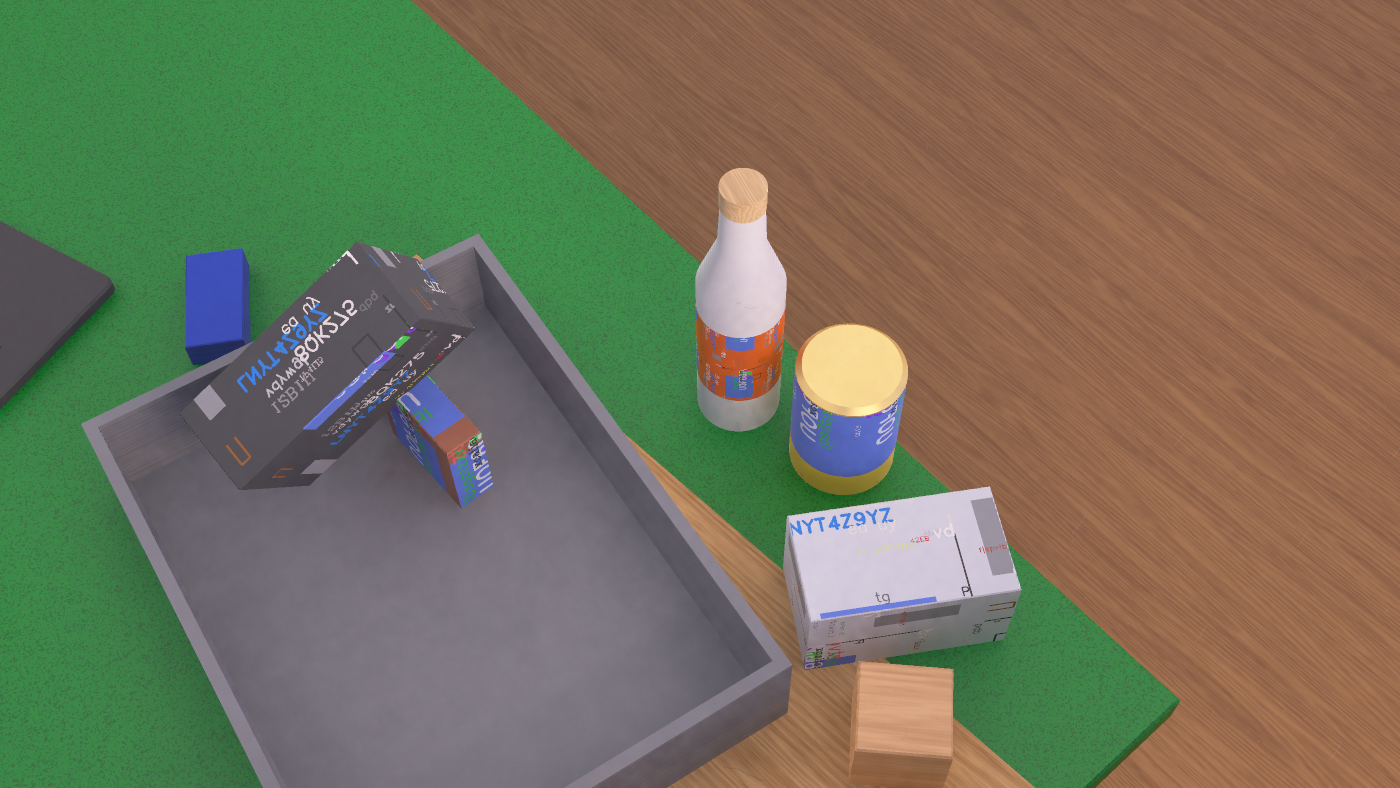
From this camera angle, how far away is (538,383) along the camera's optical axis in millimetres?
1147

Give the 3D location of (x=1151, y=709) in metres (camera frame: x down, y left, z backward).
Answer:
(0.203, -0.290, -1.007)

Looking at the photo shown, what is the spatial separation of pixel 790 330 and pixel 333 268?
1.283 metres

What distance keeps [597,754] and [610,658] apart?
6.6cm

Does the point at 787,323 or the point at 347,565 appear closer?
the point at 347,565

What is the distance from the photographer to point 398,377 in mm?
1018

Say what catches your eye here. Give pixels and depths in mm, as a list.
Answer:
- bottle [740, 310]: 1009 mm

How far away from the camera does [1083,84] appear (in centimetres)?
246.4

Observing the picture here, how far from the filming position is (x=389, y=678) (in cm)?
101.9

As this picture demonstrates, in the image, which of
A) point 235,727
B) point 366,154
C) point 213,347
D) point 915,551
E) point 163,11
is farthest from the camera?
point 163,11

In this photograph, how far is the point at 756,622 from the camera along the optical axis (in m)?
0.960

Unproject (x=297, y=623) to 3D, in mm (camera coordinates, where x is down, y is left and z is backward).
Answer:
(153, 268, -1041)

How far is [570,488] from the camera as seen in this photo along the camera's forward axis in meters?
1.097

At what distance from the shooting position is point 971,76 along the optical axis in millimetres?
2475

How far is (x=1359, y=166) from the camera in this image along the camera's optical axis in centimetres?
236.5

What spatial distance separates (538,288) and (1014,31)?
1557 mm

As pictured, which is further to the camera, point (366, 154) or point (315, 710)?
point (366, 154)

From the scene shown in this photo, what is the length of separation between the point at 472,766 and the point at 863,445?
326 mm
